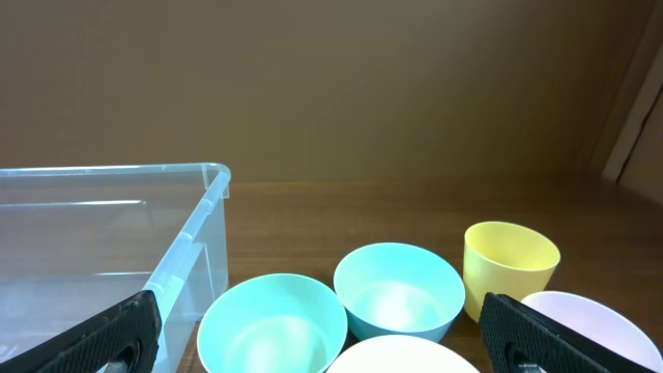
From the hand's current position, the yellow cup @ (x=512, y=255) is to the right.
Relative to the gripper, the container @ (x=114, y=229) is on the left.
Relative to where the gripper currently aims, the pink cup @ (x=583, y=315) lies 18.3 cm right and 11.4 cm down.
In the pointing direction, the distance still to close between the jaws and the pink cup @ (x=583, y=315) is 10.9 cm.
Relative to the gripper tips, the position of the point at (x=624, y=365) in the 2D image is lower.
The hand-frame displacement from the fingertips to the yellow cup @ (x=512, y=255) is 18.4 cm right, 13.3 cm down and 20.7 cm forward.
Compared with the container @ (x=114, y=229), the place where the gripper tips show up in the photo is lower.
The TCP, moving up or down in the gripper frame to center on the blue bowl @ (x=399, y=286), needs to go 18.3 cm down.
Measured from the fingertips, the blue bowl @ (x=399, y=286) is 29.4 cm away.
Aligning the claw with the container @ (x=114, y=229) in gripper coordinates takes 23.6 cm left and 12.4 cm down.
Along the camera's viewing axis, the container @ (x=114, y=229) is 36.5 cm out.
